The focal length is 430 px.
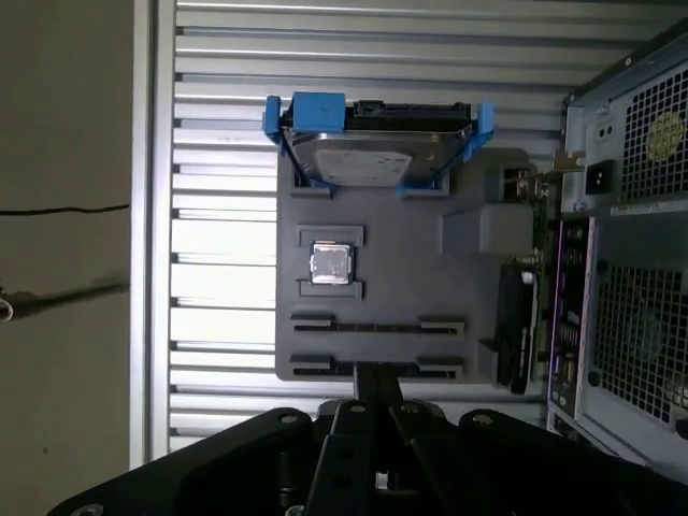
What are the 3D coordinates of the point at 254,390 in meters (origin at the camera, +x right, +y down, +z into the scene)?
(-0.081, 0.115, 0.381)

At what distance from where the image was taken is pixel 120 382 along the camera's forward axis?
119.9 centimetres

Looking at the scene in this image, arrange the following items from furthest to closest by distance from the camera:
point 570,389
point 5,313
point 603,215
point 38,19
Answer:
point 38,19 > point 5,313 > point 570,389 > point 603,215

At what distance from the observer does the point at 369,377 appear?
14.8 cm

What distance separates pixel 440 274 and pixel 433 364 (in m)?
0.076

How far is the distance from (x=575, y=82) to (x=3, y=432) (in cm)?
160.2

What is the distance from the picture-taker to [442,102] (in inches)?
14.48

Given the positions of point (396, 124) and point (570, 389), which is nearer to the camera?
point (396, 124)

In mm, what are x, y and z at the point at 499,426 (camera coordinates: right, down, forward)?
(38, 40, 105)

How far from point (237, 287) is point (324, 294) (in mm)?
80

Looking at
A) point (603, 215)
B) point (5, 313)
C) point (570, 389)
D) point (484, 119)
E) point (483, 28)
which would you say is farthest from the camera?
point (5, 313)

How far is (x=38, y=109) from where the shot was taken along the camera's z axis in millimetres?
1186

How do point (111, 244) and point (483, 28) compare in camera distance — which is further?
point (111, 244)

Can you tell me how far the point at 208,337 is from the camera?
0.378m

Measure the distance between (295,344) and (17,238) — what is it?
122.6 cm

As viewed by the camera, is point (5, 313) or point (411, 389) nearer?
point (411, 389)

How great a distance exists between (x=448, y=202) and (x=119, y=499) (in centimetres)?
33.1

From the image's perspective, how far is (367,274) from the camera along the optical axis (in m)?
0.367

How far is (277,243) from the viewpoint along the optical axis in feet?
1.199

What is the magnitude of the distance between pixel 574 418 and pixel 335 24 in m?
0.376

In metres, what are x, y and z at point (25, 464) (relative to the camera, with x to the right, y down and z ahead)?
(-0.935, 0.590, 1.230)

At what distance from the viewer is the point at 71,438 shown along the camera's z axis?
1216 millimetres

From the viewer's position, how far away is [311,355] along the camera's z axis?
1.205 feet
